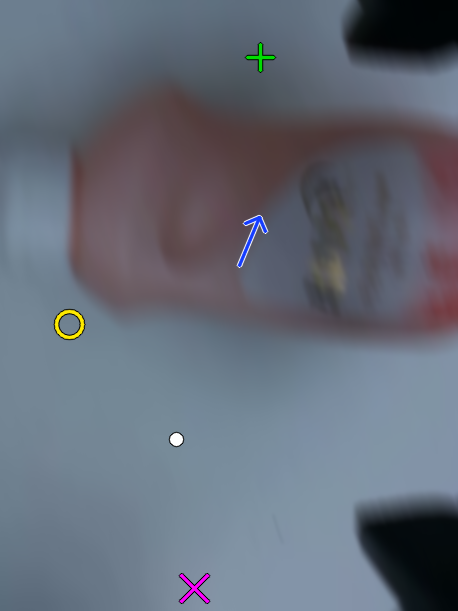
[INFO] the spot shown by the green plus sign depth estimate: 6.2 in.
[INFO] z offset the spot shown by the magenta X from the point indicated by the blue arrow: 1.6 in.
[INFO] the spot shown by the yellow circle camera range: 6.1 in.
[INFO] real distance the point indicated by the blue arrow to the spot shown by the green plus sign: 2.1 in.
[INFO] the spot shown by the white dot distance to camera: 6.4 in.
